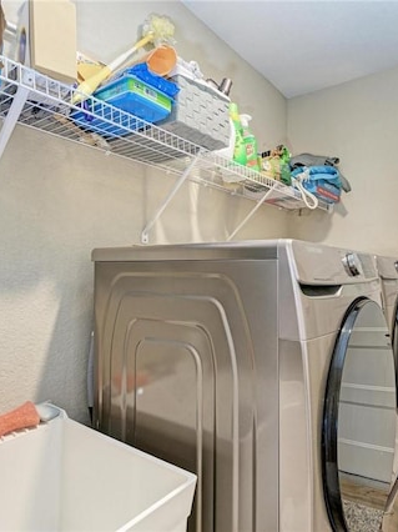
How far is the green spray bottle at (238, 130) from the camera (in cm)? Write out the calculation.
Opposite edges: (236, 103), (240, 165)
Real size ≈ 28.2 cm
Size in pixels = √((240 − 236)² + (165 − 103)²) = 62 px
Focal length ≈ 380 px
Depth = focal length × real size ÷ size in pixels = 380 × 28.2 ÷ 62 = 172.8 cm
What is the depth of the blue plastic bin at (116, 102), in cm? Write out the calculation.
Opposite edges: (70, 117), (173, 99)
Real size ≈ 30.4 cm
Size in pixels = √((173 − 70)² + (117 − 99)²) = 105 px
Depth = focal length × real size ÷ size in pixels = 380 × 30.4 ÷ 105 = 110.0 cm
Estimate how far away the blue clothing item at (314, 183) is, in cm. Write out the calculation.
Opposite edges: (294, 168), (339, 200)
Real size ≈ 34.0 cm
Size in pixels = √((339 − 294)² + (200 − 168)²) = 55 px
Depth = focal length × real size ÷ size in pixels = 380 × 34.0 ÷ 55 = 234.9 cm
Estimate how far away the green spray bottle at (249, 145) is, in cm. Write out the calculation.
Opposite edges: (246, 113), (253, 169)
Real size ≈ 26.7 cm
Size in pixels = √((253 − 246)² + (169 − 113)²) = 56 px
Depth = focal length × real size ÷ size in pixels = 380 × 26.7 ÷ 56 = 181.2 cm
